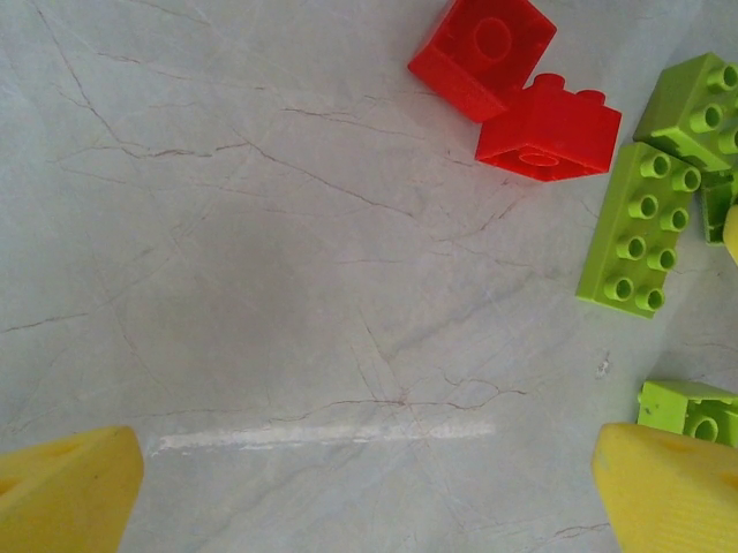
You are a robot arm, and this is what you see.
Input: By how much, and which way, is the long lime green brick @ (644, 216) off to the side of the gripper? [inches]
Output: Right 4.1 in
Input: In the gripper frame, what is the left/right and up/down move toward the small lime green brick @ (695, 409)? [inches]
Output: Right 5.2 in / down 2.1 in
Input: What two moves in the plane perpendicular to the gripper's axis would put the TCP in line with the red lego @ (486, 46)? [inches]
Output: Right 1.5 in / up 3.0 in
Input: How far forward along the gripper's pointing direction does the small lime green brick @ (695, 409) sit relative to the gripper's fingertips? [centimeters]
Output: 7.0 cm
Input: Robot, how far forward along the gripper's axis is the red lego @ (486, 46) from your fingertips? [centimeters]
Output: 8.6 cm
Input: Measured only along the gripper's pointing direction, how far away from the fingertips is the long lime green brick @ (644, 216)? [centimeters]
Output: 9.2 cm
